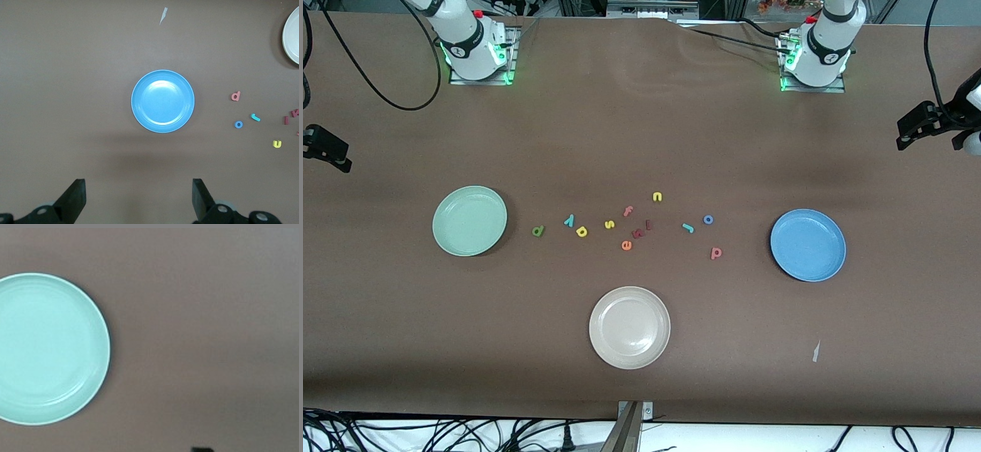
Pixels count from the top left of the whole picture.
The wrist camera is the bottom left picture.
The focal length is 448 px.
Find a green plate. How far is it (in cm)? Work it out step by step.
Position in the image: (32, 348)
Opposite edges: (32, 273), (32, 424)
Size in the image = 424 − 273 = 151 px
Physical size ≈ 20.0 cm
Distance from the camera = focal length × physical size / size in the image = 448 × 20.0 / 151 = 59.3 cm
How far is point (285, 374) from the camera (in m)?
0.606
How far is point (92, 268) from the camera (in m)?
0.587
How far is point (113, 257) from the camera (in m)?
0.586
